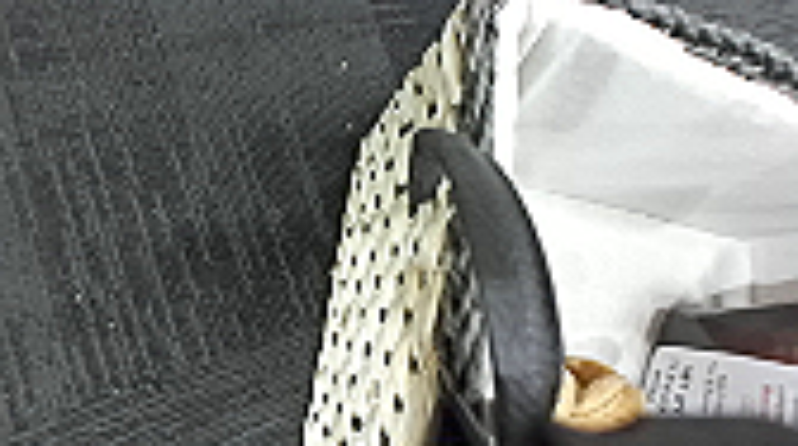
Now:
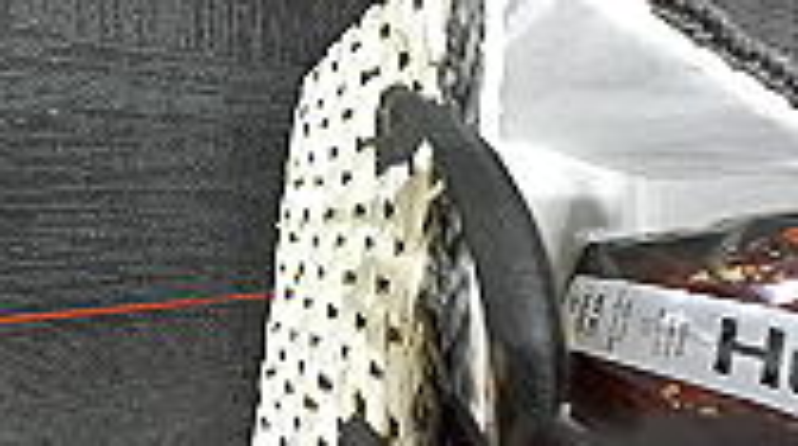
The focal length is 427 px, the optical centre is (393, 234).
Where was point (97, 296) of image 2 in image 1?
out of view
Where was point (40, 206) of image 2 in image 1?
out of view
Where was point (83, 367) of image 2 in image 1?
out of view
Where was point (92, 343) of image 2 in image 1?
out of view
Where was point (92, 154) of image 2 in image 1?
out of view
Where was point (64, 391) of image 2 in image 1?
out of view
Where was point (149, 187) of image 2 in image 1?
out of view
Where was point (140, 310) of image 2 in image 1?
out of view
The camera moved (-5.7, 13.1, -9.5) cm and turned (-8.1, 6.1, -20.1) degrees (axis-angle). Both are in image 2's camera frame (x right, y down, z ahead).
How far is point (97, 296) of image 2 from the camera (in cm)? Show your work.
Match in image 1: out of view, so can't triangulate
Estimated depth ≈ 31.0 cm
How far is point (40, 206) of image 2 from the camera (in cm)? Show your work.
Match in image 1: out of view, so can't triangulate
Estimated depth ≈ 29.1 cm
